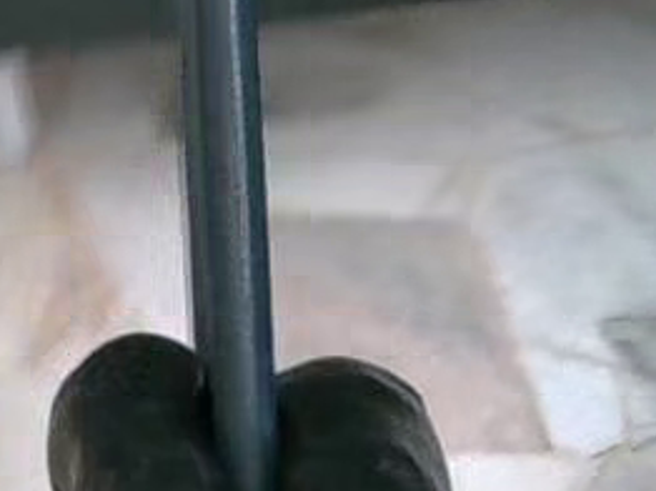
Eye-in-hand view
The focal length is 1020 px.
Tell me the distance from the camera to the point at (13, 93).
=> 0.963 meters
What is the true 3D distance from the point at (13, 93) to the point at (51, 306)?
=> 0.211 meters
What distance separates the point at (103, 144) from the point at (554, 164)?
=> 0.462 meters
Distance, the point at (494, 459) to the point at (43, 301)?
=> 0.433 meters
